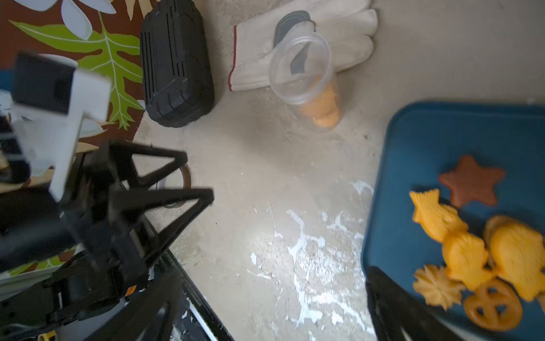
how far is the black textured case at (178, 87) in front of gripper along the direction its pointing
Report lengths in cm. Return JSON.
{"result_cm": 30.9}

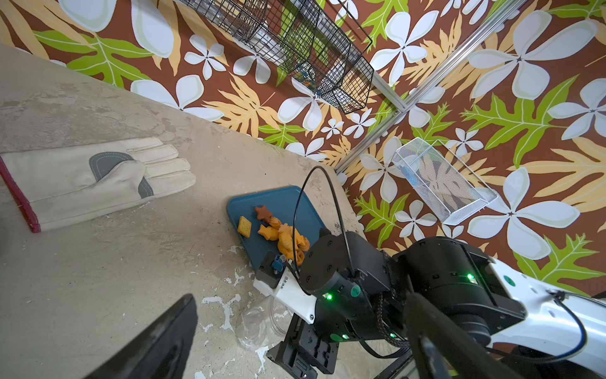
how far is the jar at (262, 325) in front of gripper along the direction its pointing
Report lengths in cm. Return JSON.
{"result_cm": 18.8}

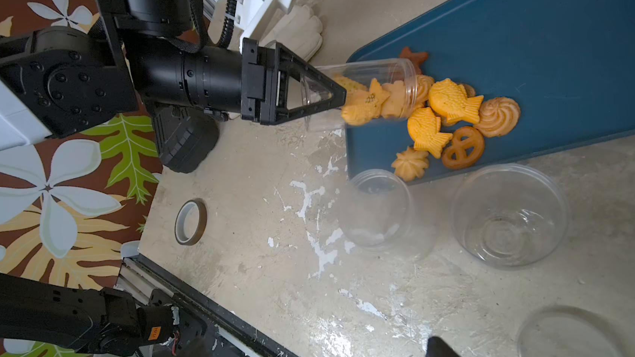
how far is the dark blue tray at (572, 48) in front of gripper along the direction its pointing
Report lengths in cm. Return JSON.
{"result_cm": 23.3}

